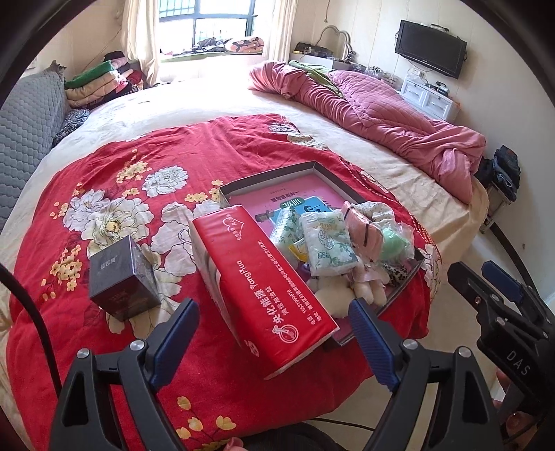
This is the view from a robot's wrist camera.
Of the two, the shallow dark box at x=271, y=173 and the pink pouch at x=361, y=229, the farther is the shallow dark box.
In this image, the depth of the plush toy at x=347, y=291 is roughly 23.8 centimetres.
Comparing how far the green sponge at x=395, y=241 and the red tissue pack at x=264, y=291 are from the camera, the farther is the green sponge.
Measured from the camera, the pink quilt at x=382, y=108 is 63.3 centimetres away.
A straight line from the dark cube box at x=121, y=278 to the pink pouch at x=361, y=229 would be 28.7 centimetres long.
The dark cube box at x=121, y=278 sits 19.1 centimetres from the camera.
